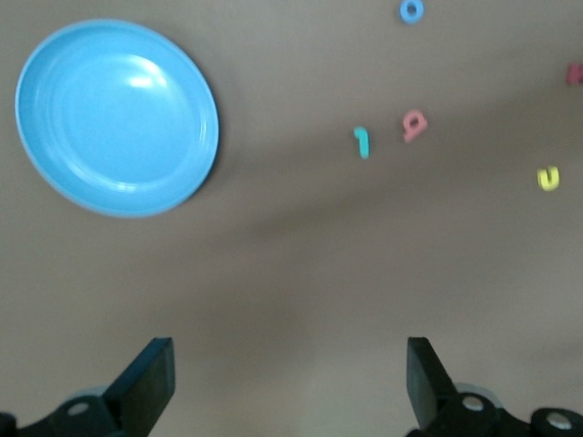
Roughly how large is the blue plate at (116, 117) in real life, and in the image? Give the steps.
Actual size ~ 19.7 cm
Opposite edges: (51, 184), (182, 52)
Apparent size = sqrt((182 - 51)**2 + (184 - 52)**2) = 186 px
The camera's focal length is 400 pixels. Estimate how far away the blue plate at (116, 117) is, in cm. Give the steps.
Distance = focal length * actual size / apparent size = 400 * 19.7 / 186 = 42.4 cm
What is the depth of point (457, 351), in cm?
56.3
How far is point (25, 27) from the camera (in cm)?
39.0
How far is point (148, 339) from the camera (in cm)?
50.5
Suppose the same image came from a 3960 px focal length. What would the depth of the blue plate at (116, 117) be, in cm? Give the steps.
Distance = focal length * actual size / apparent size = 3960 * 19.7 / 186 = 419.4 cm
